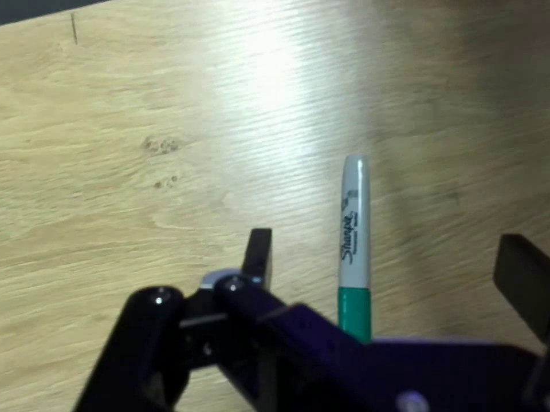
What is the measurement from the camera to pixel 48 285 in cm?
29.1

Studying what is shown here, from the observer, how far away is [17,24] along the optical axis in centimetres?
32.6

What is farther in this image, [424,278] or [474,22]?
[474,22]

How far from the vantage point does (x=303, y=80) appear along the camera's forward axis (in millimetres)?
300

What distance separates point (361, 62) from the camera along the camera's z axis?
0.983 feet

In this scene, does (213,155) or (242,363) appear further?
(213,155)

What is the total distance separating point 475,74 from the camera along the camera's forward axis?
290 millimetres

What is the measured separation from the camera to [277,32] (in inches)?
12.15

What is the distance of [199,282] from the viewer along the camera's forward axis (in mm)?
280

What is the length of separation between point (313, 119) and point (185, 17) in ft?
0.407

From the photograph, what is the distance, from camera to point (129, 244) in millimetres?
290

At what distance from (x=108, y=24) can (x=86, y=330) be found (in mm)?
220

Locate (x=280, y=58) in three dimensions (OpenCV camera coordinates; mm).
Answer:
(4, -107, 305)

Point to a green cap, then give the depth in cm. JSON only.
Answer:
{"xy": [354, 311], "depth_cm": 26.2}

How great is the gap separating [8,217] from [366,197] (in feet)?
0.810

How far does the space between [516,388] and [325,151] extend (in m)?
0.222

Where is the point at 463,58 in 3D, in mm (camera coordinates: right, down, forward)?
(134, -105, 293)

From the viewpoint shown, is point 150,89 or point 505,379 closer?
point 505,379
